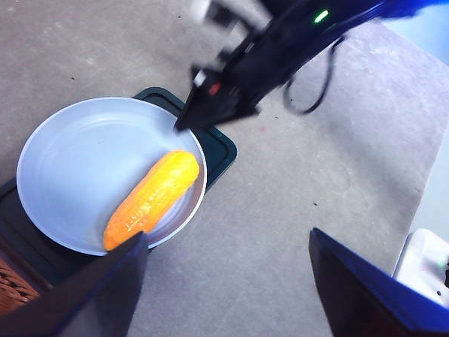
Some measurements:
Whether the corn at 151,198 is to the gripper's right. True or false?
False
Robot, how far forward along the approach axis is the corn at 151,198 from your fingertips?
Approximately 21.5 cm
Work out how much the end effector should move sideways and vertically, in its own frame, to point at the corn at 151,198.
8.3 cm left; 9.5 cm down
